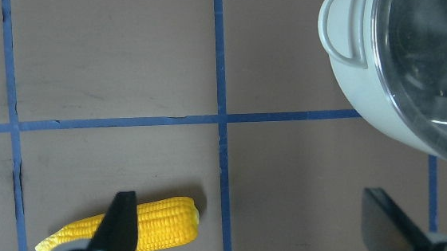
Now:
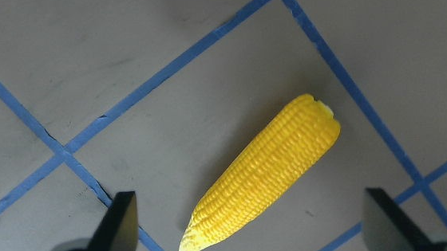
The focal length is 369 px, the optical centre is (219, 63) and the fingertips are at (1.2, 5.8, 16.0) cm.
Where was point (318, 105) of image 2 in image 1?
[192, 211]
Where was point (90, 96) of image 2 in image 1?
[60, 103]
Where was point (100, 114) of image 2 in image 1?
[57, 118]
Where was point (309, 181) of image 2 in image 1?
out of view
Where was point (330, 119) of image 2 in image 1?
[192, 225]
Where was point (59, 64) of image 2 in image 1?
[57, 71]
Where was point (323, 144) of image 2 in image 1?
[177, 239]
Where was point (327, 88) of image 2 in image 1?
[209, 205]
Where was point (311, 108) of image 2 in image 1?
[186, 210]
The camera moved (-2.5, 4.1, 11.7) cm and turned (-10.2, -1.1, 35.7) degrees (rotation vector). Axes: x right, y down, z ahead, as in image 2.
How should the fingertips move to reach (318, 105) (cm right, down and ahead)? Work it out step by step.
Match in image 1: (192, 211)
Lens distortion: small
Corrected for the turn = (192, 211) rotated by (10.2, 1.1, -35.7) degrees = (267, 130)
Parallax in x = 267 - 318 = -51 px
Pixels from centre = 267 - 219 = 48 px
Depth = (focal length * move right - pixels from centre * move ahead) / parallax = (369 * (-2.5) - 48 * 11.7) / (-51) = (-922.5 - 561.6) / (-51) = -1484.1 / (-51) = 29.1 cm
Right of the camera = (x - centre x) * depth / focal length = (318 - 219) * 29.1 / 369 = 7.8 cm
Down from the camera = (y - centre y) * depth / focal length = (105 - 63) * 29.1 / 369 = 3.3 cm
Offset = (right, down, depth) - fingertips = (7.8, 3.3, 29.1) - (1.2, 5.8, 16.0) = (6.6, -2.5, 13.1) cm
Between the fingers? no
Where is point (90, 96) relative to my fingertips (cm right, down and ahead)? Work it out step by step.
Match in image 1: (60, 103)
Lens distortion: small
Corrected for the turn = (60, 103) rotated by (10.2, 1.1, -35.7) degrees = (104, 122)
Parallax in y = 122 - 96 = 26 px
Pixels from centre = 122 - 63 = 59 px
Depth = (focal length * move down - pixels from centre * move ahead) / parallax = (369 * 4.1 - 59 * 11.7) / 26 = (1512.9 - 690.3) / 26 = 822.6 / 26 = 31.6 cm
Right of the camera = (x - centre x) * depth / focal length = (90 - 219) * 31.6 / 369 = -11.0 cm
Down from the camera = (y - centre y) * depth / focal length = (96 - 63) * 31.6 / 369 = 2.8 cm
Offset = (right, down, depth) - fingertips = (-11.0, 2.8, 31.6) - (1.2, 5.8, 16.0) = (-12.2, -3.0, 15.6) cm
Between the fingers? no
